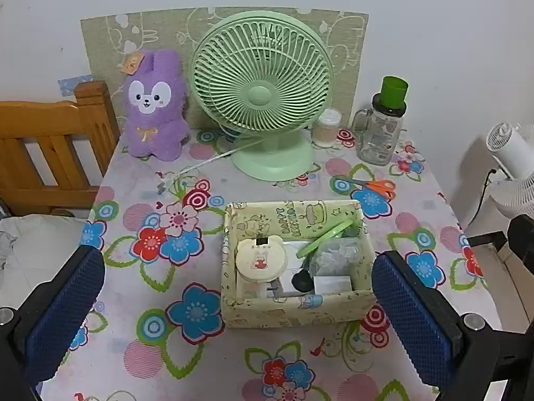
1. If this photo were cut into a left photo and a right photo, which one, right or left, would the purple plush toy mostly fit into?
Left
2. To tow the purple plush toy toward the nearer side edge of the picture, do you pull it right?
No
